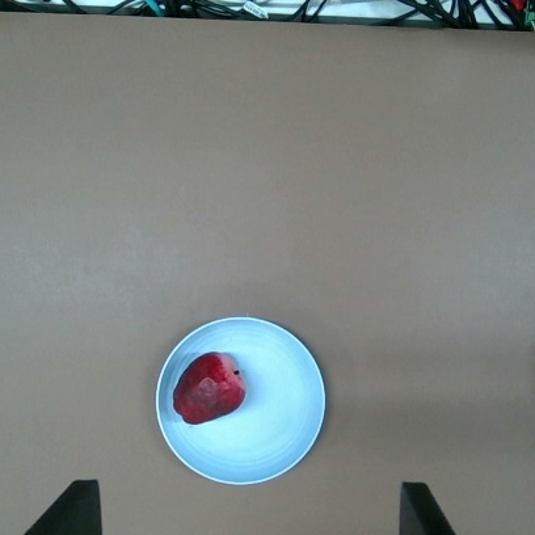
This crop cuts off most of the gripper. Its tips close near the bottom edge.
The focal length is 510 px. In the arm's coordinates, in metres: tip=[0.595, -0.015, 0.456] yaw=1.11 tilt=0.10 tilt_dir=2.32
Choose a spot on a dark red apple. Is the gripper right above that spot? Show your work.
Dark red apple: at (209, 392)
Going straight down, the gripper lands at: (261, 375)
Gap right in the picture ~ -0.056 m
Gap up in the picture ~ -0.011 m
Picture right, in the arm's axes = (cos(yaw), sin(yaw)) = (cos(1.11), sin(1.11)) = (0.445, 0.896)
Picture up, in the arm's axes = (-sin(yaw), cos(yaw)) = (-0.896, 0.445)
Move = gap right * picture right + gap up * picture up = -0.056 * (0.445, 0.896) + (-0.011) * (-0.896, 0.445) = (-0.015, -0.055) m
Target = tip + move = (0.595, -0.015) + (-0.015, -0.055) = (0.580, -0.070) m
Length of the move = sqrt((-0.015)**2 + (-0.055)**2) = 0.057 m
Lined up (within 0.02 m)? 0.057 >= 0.02, so no
